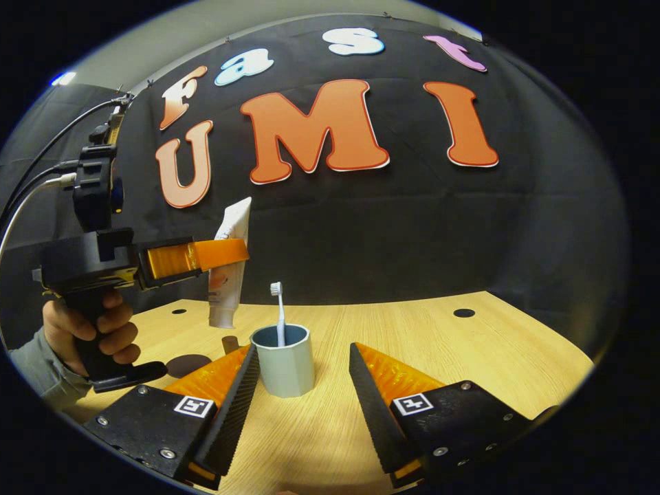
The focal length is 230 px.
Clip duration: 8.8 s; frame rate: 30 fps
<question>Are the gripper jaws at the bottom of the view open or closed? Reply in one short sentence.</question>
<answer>The gripper is open.</answer>
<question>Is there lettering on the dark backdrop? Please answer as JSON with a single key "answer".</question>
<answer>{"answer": "yes"}</answer>
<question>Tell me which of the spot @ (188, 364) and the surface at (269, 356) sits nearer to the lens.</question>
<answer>The surface at (269, 356)</answer>
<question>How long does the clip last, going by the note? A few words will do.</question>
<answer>8.8 s</answer>
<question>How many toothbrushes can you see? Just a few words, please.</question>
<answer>One toothbrush</answer>
